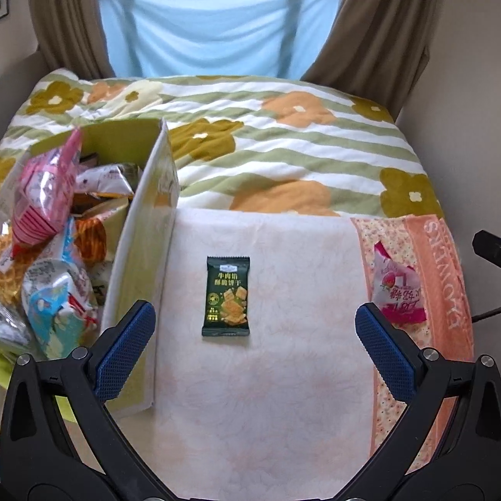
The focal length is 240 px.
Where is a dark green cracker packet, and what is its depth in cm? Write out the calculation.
Location: (227, 273)
Edges: (205, 296), (247, 296)
Size in pixels = 247 - 205 = 42 px
Actual size ≈ 4.6 cm
Depth = focal length × actual size / size in pixels = 240 × 4.6 / 42 = 26.3 cm
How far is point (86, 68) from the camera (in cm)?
83.3
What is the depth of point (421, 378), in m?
0.05
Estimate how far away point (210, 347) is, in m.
0.23
